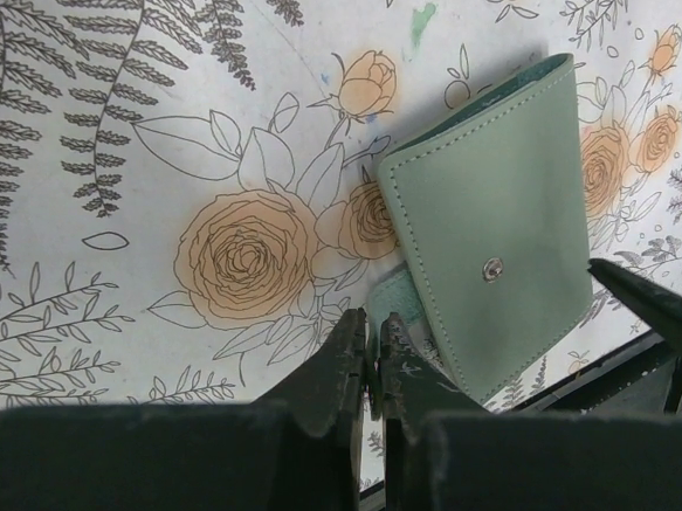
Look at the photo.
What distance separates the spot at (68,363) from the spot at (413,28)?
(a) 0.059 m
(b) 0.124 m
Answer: b
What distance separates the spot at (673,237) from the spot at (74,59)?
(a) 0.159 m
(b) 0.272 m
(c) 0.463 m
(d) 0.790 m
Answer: b
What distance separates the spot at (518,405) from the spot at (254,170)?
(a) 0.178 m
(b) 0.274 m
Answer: a
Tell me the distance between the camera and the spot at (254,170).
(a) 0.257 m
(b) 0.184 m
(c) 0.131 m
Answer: c
